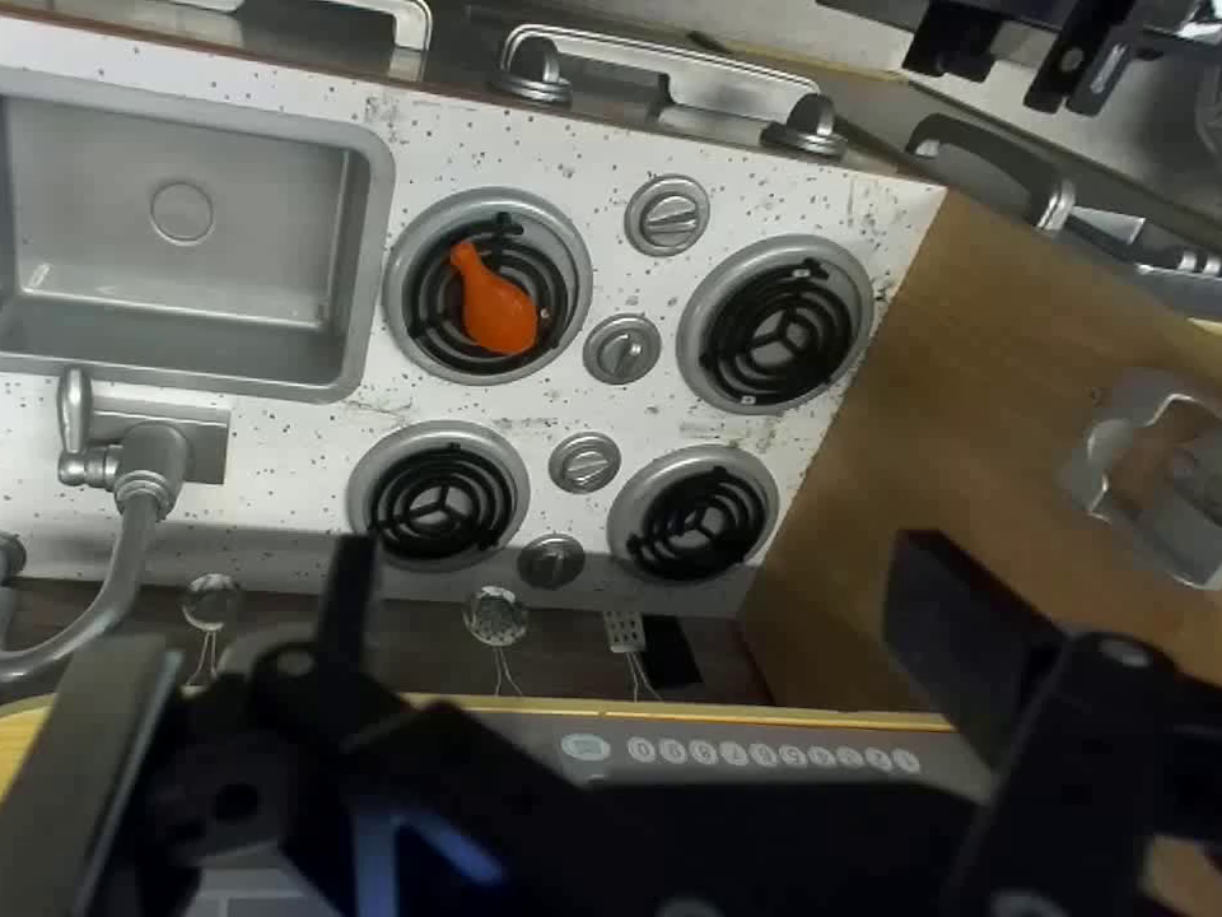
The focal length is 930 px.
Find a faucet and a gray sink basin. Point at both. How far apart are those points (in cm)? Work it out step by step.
Faucet: pixel (155, 454), depth ≈ 57.2 cm
Gray sink basin: pixel (161, 220), depth ≈ 60.7 cm
Difference in the image plane ≈ 15.2 cm
Depth difference = 60.7 - 57.2 = 3.5 cm
Straight-line distance = √(difference in the image plane² + depth difference²) = √(15.2² + 3.5²) = 15.6 cm
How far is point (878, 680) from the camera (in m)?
0.60
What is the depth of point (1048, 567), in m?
0.48
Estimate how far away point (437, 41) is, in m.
0.63
